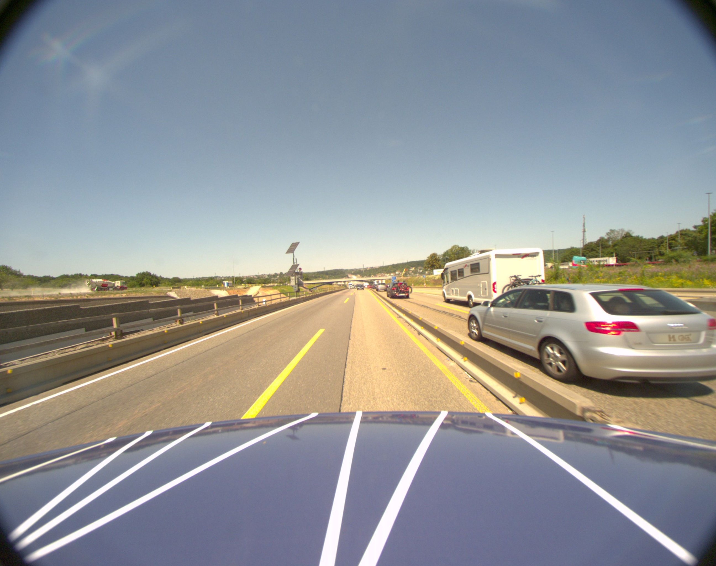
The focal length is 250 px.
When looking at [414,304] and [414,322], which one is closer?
[414,322]

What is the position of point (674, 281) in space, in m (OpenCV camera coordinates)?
(19.98, -0.29, 15.93)

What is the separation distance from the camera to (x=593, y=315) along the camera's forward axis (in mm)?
3589

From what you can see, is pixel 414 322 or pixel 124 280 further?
pixel 124 280

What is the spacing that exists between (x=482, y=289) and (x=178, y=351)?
39.1ft

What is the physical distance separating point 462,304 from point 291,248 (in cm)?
1842

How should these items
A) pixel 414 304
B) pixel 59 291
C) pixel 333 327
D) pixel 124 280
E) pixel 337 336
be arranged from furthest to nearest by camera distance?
pixel 124 280
pixel 59 291
pixel 414 304
pixel 333 327
pixel 337 336

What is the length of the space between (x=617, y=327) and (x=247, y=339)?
27.2 ft

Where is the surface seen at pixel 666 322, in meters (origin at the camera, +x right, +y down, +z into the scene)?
(3.07, 0.37, 2.51)

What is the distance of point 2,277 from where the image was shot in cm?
7698

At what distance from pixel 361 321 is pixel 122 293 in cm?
9442

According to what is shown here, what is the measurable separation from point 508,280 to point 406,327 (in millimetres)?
4820

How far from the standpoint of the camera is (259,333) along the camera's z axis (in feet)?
28.4

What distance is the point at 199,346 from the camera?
740cm

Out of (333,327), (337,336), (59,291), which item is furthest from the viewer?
(59,291)

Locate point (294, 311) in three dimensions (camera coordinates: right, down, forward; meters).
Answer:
(-3.96, 1.57, 15.47)

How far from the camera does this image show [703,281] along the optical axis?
16172 millimetres

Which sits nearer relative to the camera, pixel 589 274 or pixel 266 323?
pixel 266 323

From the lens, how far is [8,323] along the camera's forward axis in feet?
81.6

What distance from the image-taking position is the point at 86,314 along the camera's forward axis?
3200cm

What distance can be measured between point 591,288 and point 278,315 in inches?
914

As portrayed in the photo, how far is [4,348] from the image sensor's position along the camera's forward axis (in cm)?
2430

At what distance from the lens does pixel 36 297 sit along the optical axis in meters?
60.1
